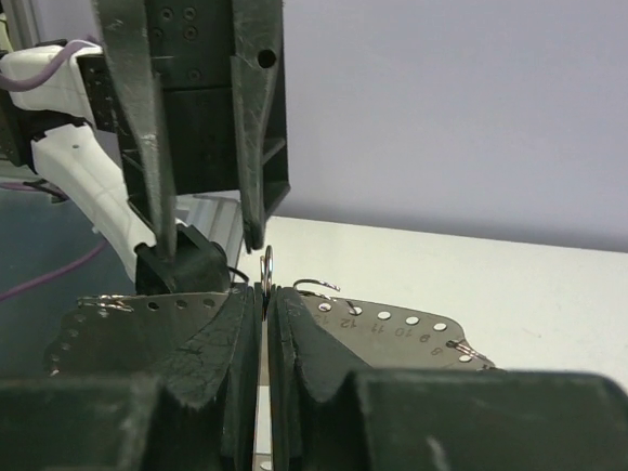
How far back from the lens is pixel x=67, y=164?
1. 46.9 centimetres
2. 27.5 centimetres
1

What is the depth value of pixel x=566, y=160?
1. 37.1 centimetres
2. 70.6 centimetres
2

Under 39 centimetres from the camera, pixel x=7, y=13?
1. Yes
2. No
2

Say how far pixel x=130, y=50 is from pixel x=7, y=13.
1. 23.9 centimetres
2. 35.7 centimetres
3. 53.3 centimetres
4. 16.0 centimetres
3

Give me the range from the camera to pixel x=376, y=109.
1. 134.0 centimetres
2. 65.6 centimetres
2

Could you check if pixel x=130, y=50 is closer to the camera than 10 centimetres?
1. Yes
2. No
2

